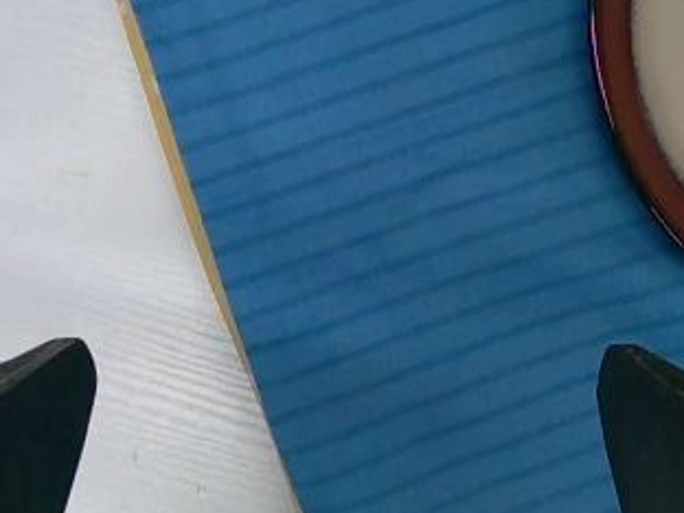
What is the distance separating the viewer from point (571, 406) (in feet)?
0.917

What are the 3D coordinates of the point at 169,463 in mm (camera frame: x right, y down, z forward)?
(-58, 70, 293)

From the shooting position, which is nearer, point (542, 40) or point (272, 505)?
point (542, 40)

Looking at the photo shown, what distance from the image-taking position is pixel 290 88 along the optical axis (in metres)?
0.276

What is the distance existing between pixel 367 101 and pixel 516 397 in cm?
10.8

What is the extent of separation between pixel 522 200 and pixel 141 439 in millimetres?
151

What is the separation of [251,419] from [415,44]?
13.5 centimetres

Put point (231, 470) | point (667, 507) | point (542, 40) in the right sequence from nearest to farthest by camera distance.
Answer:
1. point (667, 507)
2. point (542, 40)
3. point (231, 470)

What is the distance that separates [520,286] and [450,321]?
2.5 centimetres

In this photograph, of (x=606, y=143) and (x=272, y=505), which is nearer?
(x=606, y=143)

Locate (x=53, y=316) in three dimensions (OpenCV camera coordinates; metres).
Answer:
(-0.096, 0.020, 0.291)

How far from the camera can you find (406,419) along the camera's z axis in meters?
0.282

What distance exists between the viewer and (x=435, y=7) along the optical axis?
27.2 cm

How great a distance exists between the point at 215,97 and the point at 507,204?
0.327ft

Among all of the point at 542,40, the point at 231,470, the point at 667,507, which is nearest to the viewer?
the point at 667,507

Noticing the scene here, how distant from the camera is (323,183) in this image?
0.912ft

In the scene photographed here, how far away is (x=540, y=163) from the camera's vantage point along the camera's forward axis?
0.274 meters

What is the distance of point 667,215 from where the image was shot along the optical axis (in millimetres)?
261

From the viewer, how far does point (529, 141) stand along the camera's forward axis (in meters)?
0.274

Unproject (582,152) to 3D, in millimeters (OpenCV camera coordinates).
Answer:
(77, -34, 273)

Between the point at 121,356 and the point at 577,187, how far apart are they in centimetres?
16.1

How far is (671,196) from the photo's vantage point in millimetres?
263
